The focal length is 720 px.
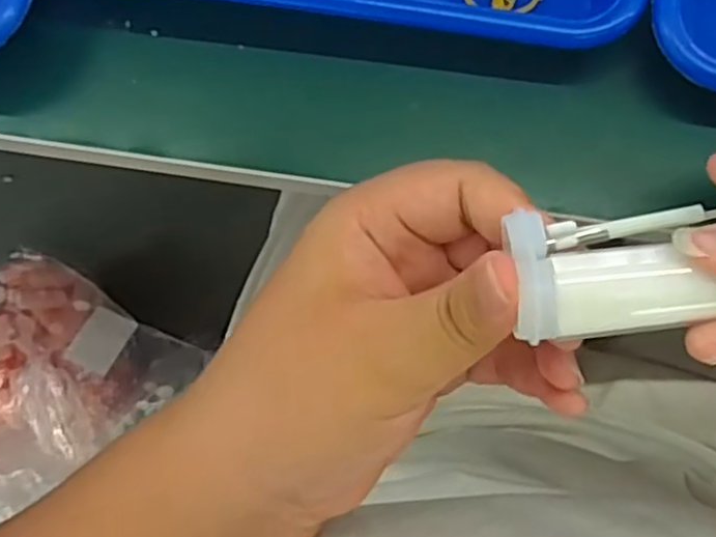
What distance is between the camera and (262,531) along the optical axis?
247 mm

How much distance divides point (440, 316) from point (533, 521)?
0.133m

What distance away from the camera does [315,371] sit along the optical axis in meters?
0.211

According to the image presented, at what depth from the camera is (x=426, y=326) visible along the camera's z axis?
0.668 ft

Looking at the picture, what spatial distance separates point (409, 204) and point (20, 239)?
4.181 feet

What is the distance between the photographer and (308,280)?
8.99 inches

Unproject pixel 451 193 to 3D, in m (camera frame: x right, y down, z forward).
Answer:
(0.030, -0.024, 0.221)

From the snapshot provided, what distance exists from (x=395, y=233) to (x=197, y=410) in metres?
0.076

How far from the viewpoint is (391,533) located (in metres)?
0.285

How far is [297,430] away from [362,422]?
1.8 cm

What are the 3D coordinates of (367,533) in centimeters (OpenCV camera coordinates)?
(0.7, 9.5, 28.6)

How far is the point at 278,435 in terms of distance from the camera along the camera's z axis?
0.711ft

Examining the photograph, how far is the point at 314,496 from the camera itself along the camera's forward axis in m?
0.239

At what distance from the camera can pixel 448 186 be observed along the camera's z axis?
221 mm

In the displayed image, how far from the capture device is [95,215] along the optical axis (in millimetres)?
1376

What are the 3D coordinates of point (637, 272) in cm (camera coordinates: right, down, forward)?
(7.5, 0.1, 18.4)
